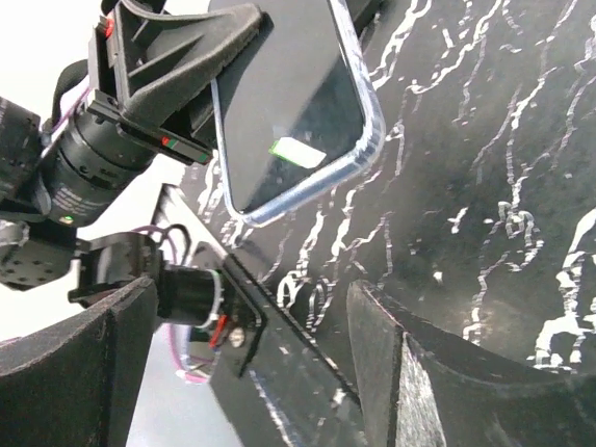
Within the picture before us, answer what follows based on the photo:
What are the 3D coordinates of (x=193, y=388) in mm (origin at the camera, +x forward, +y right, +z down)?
(502, -119, 188)

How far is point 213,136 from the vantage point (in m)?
0.26

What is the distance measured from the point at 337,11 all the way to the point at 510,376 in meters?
0.15

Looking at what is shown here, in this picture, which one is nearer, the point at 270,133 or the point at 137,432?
the point at 270,133

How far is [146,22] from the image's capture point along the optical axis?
25.5 centimetres

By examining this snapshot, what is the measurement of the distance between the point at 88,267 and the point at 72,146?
17.4 cm

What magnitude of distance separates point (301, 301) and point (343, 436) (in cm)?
11.0

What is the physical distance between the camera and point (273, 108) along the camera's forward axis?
0.19 meters

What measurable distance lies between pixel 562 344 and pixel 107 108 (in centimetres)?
24.7

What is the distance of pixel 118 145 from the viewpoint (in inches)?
10.50

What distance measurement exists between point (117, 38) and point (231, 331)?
11.66 inches

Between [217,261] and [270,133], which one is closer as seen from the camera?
[270,133]

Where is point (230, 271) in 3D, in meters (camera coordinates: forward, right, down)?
(0.485, -0.074, 0.053)

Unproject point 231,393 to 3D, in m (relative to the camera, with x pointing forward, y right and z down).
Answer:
(0.433, -0.066, 0.167)

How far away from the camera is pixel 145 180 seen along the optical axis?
2.390ft

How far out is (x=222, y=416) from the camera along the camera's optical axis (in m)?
0.44

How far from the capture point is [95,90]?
0.742ft

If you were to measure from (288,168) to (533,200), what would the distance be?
0.14 m

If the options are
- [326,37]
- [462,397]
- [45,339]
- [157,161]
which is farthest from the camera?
[157,161]

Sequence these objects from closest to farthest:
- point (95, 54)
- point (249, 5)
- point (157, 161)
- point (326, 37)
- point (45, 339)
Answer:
point (45, 339) < point (326, 37) < point (249, 5) < point (95, 54) < point (157, 161)

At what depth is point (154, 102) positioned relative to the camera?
22.6 centimetres

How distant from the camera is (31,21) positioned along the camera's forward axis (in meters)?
0.58
